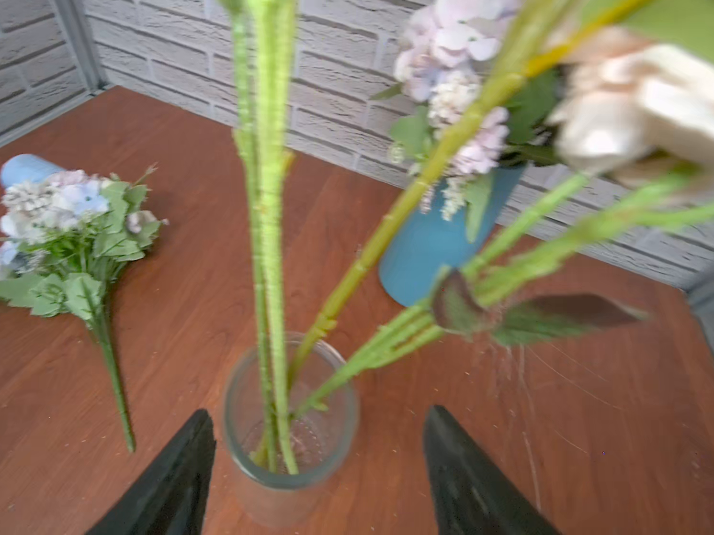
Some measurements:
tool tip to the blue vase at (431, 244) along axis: 24.8 cm.
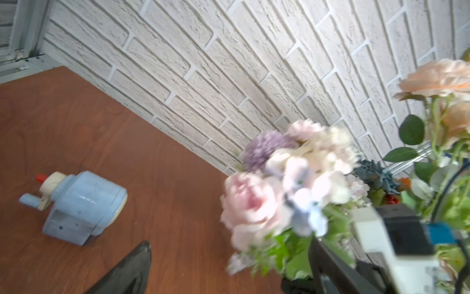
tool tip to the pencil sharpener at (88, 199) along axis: 9.3 cm.
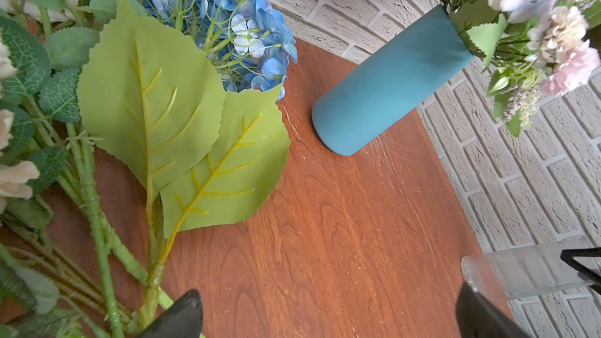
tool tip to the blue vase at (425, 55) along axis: 24.1 cm.
